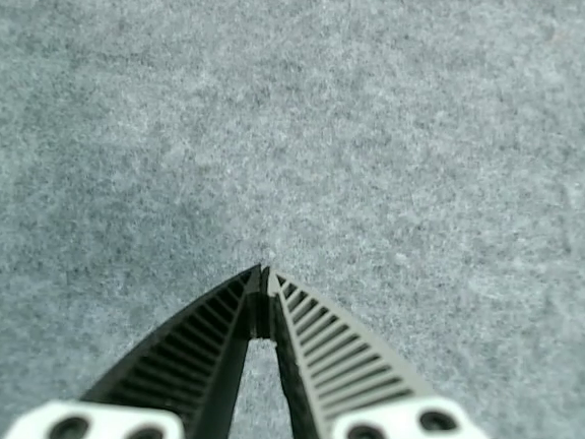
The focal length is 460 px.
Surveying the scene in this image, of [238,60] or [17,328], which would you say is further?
[238,60]

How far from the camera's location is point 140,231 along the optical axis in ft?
0.600

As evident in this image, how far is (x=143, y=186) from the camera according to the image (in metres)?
0.187

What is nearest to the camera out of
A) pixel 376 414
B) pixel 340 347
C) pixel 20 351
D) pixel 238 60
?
pixel 376 414

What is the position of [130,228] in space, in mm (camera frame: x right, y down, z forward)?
(-65, 3, 183)

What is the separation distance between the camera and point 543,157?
0.189 meters

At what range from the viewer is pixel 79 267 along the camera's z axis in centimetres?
18.0

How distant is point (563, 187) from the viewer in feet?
0.614

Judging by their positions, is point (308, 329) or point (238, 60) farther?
point (238, 60)

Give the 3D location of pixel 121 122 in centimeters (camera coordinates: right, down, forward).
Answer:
(-7.2, -4.1, 19.2)

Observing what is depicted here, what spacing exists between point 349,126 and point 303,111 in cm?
2.1

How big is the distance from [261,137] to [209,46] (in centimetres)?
4.8

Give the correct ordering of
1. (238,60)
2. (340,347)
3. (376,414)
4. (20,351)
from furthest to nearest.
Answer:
(238,60) → (20,351) → (340,347) → (376,414)

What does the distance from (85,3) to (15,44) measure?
36 mm

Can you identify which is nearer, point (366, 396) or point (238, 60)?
point (366, 396)

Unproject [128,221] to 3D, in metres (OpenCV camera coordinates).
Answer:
(-0.066, 0.001, 0.184)

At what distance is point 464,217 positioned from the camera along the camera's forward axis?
185 millimetres

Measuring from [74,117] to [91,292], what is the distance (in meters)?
0.074

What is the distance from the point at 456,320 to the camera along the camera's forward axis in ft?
0.579

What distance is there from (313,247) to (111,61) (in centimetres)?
11.9

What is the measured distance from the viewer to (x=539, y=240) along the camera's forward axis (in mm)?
183

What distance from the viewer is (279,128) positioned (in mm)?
191

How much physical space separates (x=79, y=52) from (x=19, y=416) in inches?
5.85
